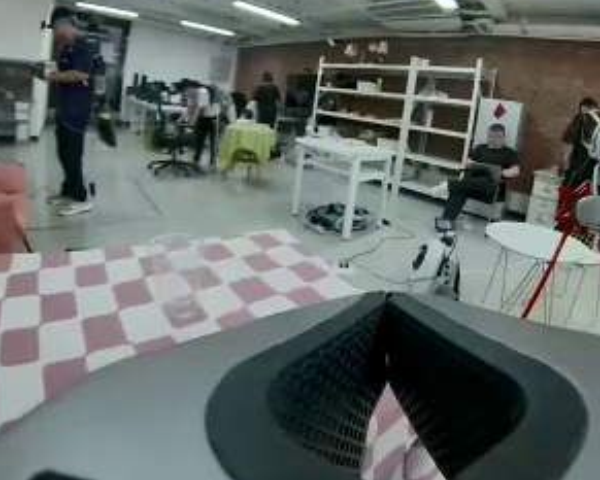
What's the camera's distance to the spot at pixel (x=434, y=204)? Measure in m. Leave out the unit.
3.85

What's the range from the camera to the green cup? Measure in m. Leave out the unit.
Not in this picture.

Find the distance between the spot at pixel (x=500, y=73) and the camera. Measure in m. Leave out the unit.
3.14

